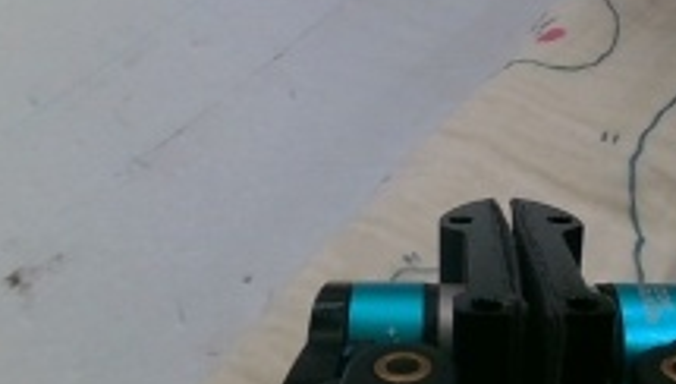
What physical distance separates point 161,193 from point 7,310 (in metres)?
0.044

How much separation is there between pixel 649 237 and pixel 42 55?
179mm

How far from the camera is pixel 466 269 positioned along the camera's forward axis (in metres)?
0.085

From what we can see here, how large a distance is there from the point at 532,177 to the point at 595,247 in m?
0.024

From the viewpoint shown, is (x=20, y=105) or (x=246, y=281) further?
(x=20, y=105)

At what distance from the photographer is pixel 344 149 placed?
7.60 inches

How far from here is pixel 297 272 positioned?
6.53 inches

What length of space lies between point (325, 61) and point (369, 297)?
0.469 ft

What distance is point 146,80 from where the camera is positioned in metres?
0.211

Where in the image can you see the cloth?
(620, 118)

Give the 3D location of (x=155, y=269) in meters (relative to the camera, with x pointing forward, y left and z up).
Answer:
(0.170, 0.043, -0.019)

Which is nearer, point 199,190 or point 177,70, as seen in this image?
point 199,190

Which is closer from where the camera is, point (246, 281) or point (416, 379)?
point (416, 379)

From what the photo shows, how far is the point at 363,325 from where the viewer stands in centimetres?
8.1

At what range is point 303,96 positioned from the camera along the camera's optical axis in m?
0.206

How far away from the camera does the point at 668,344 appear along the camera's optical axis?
0.070m

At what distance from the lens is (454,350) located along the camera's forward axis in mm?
77

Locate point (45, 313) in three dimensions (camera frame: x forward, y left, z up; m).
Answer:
(0.164, 0.065, -0.028)
